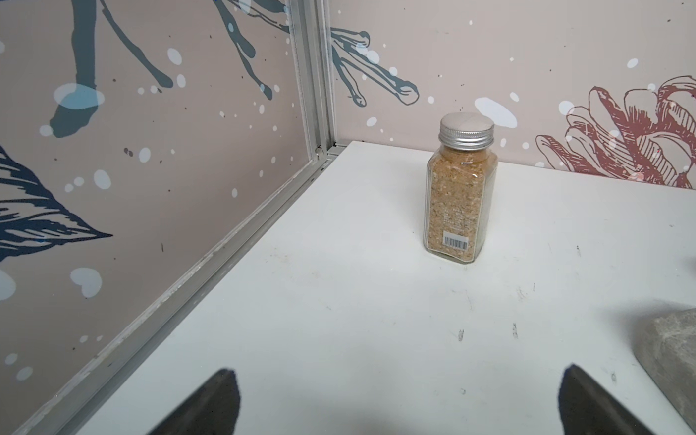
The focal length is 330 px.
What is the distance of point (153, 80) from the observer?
312 millimetres

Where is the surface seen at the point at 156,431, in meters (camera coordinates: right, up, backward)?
(-0.039, -0.042, -0.081)

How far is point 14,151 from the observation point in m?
0.246

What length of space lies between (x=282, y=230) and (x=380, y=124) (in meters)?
0.255

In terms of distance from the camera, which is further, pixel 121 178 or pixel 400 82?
pixel 400 82

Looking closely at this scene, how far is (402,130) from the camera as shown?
20.04 inches

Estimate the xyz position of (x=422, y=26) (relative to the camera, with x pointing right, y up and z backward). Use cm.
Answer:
(10.2, 24.2, -42.5)

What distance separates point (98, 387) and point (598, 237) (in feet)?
1.482

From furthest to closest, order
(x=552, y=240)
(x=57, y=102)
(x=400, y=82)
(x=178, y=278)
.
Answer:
(x=400, y=82) → (x=178, y=278) → (x=552, y=240) → (x=57, y=102)

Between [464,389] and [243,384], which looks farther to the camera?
[243,384]

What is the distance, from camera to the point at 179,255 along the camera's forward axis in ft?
1.226

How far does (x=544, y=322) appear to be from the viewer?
0.773 ft

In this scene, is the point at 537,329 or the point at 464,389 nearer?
the point at 464,389

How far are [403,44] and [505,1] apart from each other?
13.9 centimetres

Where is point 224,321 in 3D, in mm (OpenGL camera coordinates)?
(-89, -71, -272)

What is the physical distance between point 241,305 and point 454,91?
0.368 metres

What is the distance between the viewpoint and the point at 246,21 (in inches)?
15.26

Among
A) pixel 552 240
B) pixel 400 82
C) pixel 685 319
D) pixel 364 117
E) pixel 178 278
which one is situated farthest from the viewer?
pixel 364 117

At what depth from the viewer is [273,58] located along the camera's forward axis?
1.438 ft

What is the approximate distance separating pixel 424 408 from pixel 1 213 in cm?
29.0

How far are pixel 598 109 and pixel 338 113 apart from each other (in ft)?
1.233

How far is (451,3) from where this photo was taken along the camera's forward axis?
397 mm

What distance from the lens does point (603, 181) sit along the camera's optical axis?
367mm
